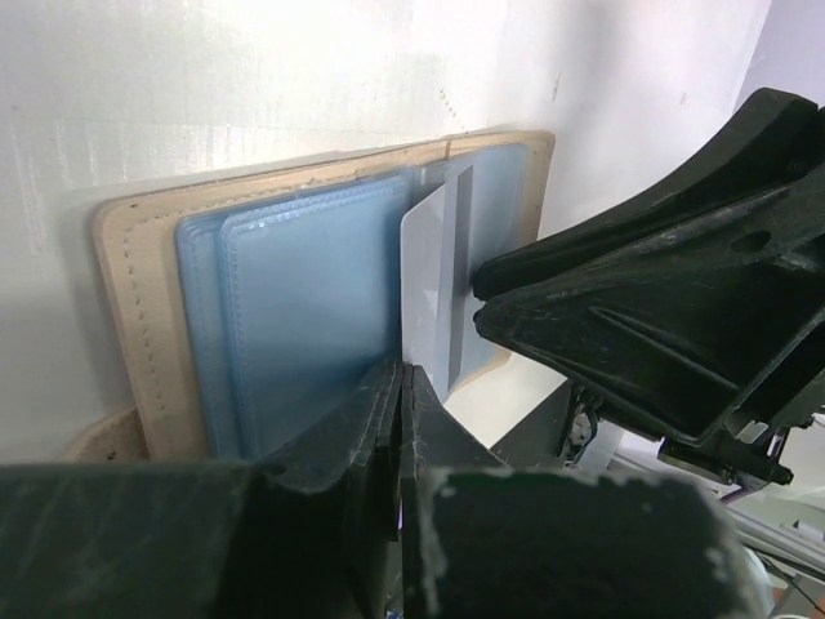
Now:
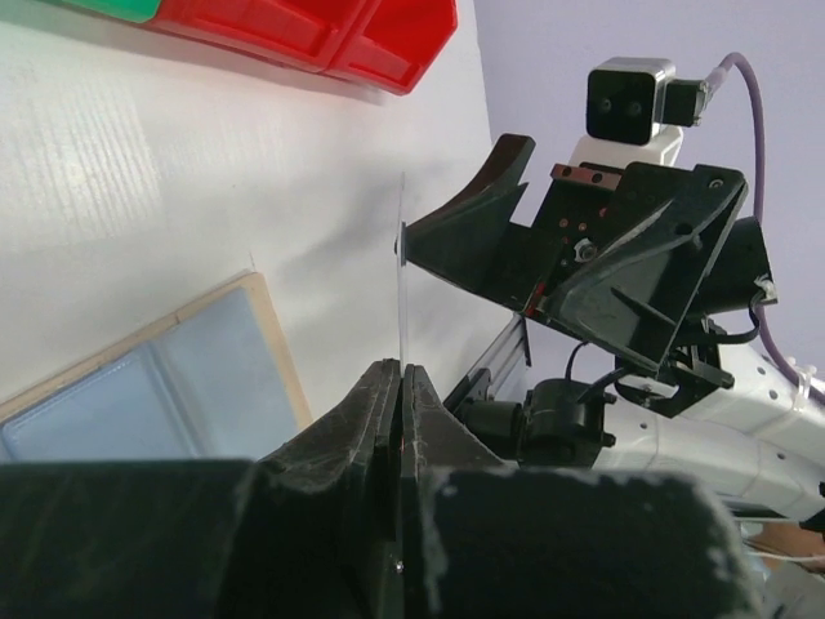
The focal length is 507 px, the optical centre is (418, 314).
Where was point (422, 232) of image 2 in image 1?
moved
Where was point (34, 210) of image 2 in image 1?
out of view
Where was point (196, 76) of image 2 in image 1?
out of view
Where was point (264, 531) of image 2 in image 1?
on the gripper
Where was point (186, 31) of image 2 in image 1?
out of view
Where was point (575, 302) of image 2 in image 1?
moved
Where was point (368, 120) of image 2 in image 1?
out of view
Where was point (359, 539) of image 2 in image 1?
on the gripper
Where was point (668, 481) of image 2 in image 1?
on the gripper
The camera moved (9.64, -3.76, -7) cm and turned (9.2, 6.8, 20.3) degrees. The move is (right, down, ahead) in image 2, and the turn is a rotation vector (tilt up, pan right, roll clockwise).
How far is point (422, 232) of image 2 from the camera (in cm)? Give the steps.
Same point in image 1: it moved, so can't triangulate
Estimated depth ~ 25.4 cm
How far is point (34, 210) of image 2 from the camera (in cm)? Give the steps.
Same point in image 1: out of view, so can't triangulate
Estimated depth ~ 18.5 cm
